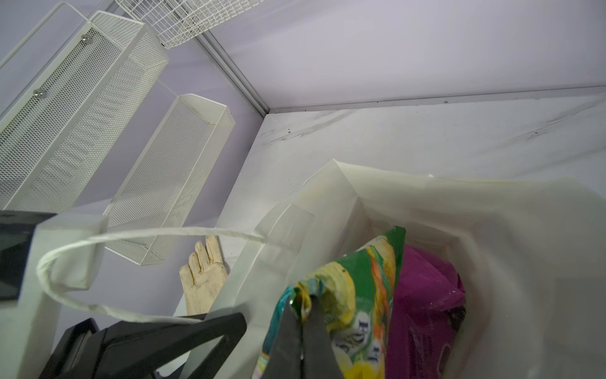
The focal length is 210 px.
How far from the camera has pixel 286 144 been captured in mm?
592

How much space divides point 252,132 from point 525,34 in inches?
25.29

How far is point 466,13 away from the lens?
31.1 cm

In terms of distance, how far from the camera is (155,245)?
37.8 cm

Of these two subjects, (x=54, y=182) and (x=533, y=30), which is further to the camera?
(x=533, y=30)

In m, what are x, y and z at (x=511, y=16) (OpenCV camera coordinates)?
(0.297, -0.219, 0.295)

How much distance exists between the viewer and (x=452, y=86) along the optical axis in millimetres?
415

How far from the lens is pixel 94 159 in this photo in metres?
0.32

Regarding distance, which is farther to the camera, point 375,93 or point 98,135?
point 375,93

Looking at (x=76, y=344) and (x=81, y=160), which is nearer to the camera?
(x=76, y=344)

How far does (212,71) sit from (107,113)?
1.123 ft

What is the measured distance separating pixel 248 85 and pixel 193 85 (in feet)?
0.55

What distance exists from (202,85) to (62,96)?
0.909ft

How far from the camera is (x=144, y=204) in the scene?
0.47 m

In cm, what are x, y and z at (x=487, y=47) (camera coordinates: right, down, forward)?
(30.1, -20.4, 33.7)

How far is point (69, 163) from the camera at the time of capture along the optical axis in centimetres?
28.5

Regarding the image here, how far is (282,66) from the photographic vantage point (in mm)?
544

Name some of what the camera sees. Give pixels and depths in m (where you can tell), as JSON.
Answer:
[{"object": "purple packet", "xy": [425, 295], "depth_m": 0.187}, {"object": "white cord handle", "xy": [147, 234]}]
